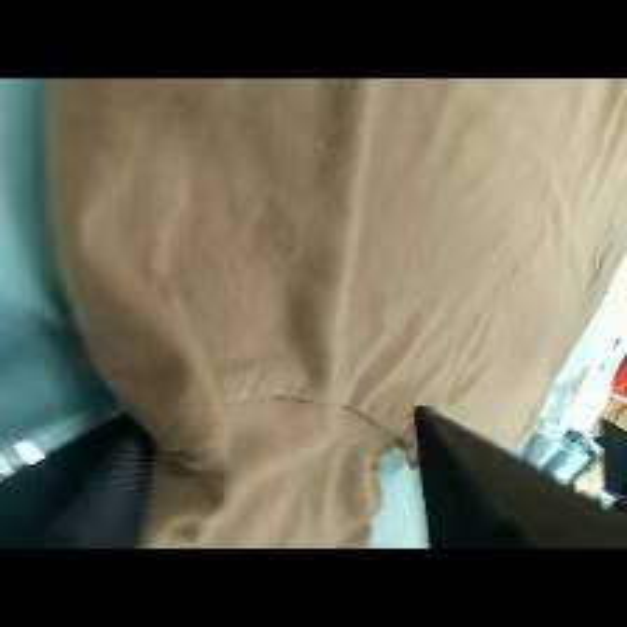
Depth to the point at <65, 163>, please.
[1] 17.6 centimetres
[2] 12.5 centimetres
2

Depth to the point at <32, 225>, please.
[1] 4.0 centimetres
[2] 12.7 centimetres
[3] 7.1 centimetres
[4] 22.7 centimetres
2

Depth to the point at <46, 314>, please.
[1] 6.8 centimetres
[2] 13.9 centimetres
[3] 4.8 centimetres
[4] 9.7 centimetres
2

